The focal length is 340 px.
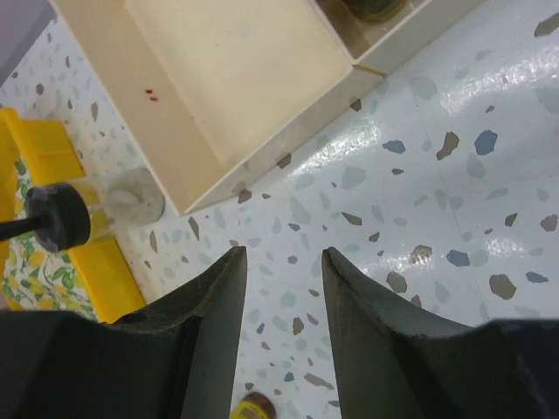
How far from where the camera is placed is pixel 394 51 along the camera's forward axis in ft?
0.627

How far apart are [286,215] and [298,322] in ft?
0.350

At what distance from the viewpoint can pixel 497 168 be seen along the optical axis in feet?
0.717

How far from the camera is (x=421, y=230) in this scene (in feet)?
0.826

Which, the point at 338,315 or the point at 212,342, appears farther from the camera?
the point at 338,315

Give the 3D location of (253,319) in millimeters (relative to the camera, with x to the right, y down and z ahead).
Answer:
(-34, 108, 357)

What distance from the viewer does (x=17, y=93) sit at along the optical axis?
472 millimetres

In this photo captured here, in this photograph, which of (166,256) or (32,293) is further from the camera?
(32,293)

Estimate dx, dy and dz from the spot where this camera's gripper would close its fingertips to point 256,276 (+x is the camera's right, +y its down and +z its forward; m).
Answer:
(-0.028, 0.043, 0.191)

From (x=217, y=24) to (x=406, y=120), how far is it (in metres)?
0.178

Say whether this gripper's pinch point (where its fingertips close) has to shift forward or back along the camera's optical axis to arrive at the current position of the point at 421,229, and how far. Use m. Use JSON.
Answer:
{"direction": "forward", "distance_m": 0.102}

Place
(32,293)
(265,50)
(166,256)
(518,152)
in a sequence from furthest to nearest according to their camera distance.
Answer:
1. (32,293)
2. (166,256)
3. (265,50)
4. (518,152)

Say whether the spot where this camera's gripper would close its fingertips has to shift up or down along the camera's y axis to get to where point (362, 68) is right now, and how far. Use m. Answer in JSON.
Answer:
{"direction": "up", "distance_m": 0.097}

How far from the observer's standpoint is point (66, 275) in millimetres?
441

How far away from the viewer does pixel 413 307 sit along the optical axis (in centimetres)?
8.4

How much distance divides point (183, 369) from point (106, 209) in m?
0.295

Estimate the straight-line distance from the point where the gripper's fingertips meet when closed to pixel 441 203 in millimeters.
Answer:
145

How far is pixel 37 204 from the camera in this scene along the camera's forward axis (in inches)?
11.44

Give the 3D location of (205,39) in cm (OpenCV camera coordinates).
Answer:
(-7.0, -15.2, 29.6)

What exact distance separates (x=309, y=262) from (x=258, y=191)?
0.259 ft

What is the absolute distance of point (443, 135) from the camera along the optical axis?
22.9 cm

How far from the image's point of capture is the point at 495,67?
0.674 ft

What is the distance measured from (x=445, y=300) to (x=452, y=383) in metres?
0.239

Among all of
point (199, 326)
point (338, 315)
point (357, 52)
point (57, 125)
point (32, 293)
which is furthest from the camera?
point (32, 293)

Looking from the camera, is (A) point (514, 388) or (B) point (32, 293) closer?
(A) point (514, 388)

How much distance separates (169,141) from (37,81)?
0.294m

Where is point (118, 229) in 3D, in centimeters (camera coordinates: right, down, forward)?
(-16.7, 1.4, 33.9)
